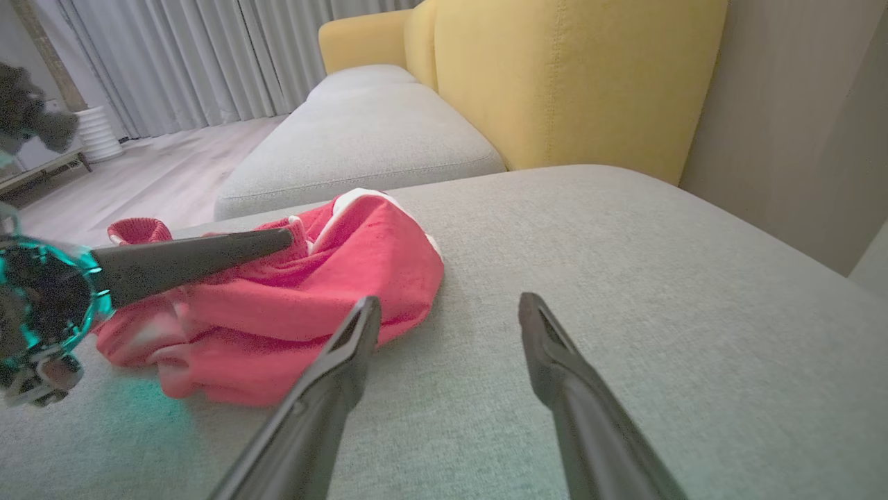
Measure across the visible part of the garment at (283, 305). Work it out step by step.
Physical size: about 16.1 cm
Opposite edges: (159, 374), (422, 230)
Size in the image = sqrt((422 - 159)^2 + (374 - 230)^2) = 300 px
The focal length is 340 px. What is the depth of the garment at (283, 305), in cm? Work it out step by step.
Depth = focal length * physical size / size in the image = 340 * 16.1 / 300 = 18.2 cm
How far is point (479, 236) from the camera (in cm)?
30.1
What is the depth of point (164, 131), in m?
3.102
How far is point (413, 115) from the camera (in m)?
0.835
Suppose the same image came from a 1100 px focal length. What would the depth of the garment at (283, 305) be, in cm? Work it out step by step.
Depth = focal length * physical size / size in the image = 1100 * 16.1 / 300 = 59.0 cm
